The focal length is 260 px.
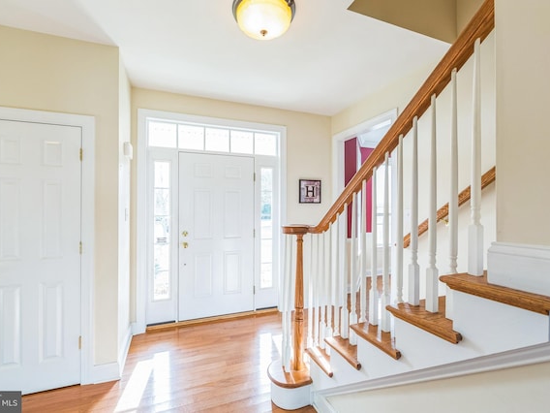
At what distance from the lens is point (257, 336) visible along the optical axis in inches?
104

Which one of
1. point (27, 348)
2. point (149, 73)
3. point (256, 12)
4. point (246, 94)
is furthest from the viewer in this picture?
point (246, 94)

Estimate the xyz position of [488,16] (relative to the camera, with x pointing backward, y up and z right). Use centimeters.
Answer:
(-75, 53, 60)

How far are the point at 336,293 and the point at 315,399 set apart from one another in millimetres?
785

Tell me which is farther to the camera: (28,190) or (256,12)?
(28,190)

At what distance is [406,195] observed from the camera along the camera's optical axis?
2360 millimetres

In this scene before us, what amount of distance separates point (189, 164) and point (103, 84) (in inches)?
44.6

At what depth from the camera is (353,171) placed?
476 cm

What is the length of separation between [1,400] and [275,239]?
271 cm

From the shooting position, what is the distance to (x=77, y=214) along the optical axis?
187cm

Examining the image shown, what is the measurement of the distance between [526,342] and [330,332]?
1.17 metres

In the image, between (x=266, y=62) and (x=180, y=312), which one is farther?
(x=180, y=312)

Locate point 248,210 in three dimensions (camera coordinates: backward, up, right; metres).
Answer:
(-3.19, -0.05, -0.34)

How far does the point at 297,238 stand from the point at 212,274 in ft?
5.43

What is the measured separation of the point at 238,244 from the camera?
315 cm

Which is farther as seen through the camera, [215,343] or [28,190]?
[215,343]

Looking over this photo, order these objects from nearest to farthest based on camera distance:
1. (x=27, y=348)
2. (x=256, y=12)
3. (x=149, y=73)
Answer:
(x=256, y=12) → (x=27, y=348) → (x=149, y=73)

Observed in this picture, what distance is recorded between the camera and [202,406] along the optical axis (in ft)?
5.60

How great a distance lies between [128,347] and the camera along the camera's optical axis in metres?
2.37

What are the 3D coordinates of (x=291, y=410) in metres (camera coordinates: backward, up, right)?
(-1.70, -1.34, 0.11)

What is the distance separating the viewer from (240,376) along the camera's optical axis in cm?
202

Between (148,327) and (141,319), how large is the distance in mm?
135

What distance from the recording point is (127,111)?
7.92 feet
